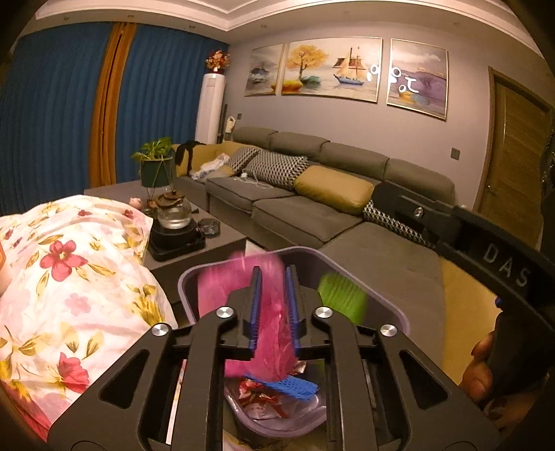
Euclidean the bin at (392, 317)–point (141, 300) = 301 millimetres
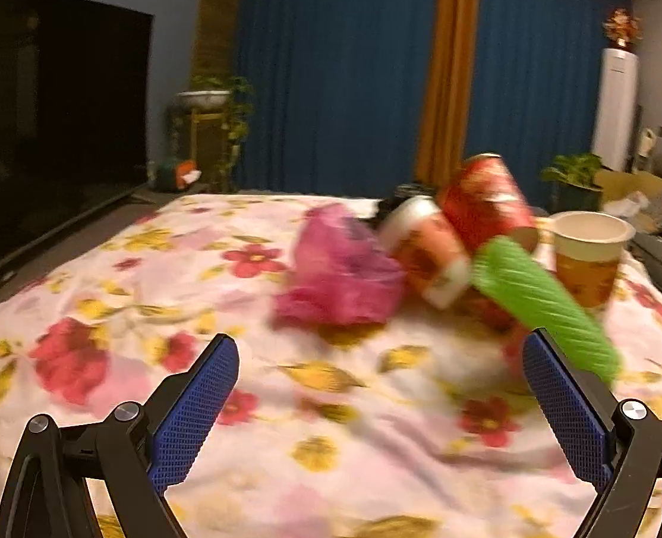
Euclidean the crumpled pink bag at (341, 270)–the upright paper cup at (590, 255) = 180 millimetres
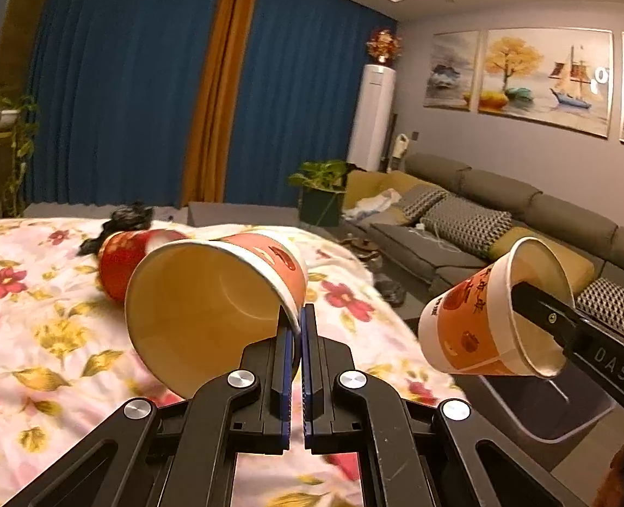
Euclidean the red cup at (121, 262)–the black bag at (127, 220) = 117 millimetres
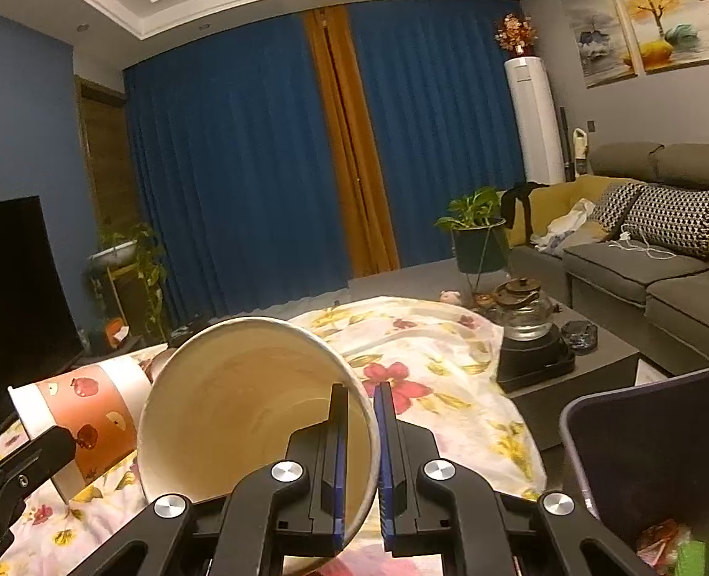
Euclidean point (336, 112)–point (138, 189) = 1778 millimetres
